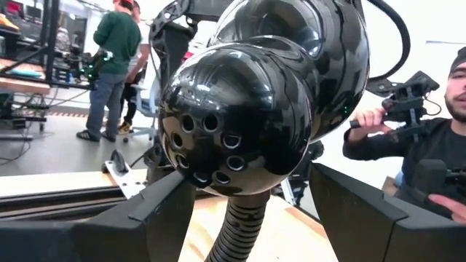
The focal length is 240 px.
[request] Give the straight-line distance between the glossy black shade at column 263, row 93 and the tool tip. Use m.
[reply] roughly 0.051 metres
